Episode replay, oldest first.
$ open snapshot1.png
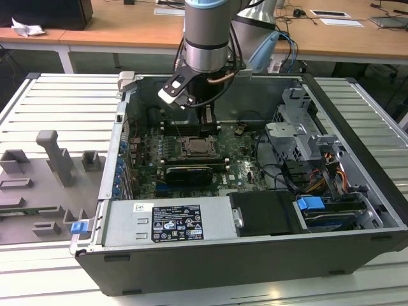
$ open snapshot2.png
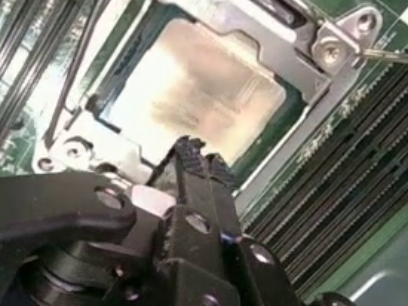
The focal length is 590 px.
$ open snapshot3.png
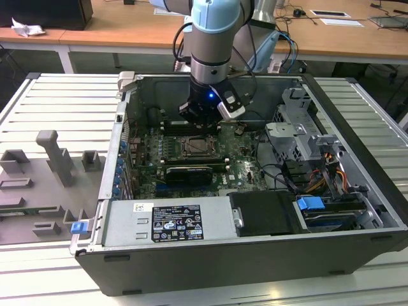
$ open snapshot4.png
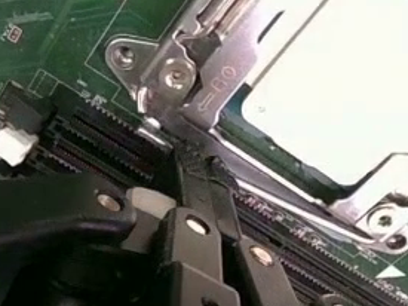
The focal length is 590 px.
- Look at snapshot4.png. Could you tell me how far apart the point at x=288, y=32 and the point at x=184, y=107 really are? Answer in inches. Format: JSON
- {"value_in": 1.2}
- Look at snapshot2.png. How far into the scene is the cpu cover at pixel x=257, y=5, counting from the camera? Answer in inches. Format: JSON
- {"value_in": 6.8}
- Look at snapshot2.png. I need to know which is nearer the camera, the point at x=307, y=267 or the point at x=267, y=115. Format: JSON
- {"value": "point at x=267, y=115"}
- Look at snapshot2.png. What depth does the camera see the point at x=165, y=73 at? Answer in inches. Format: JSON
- {"value_in": 7.0}
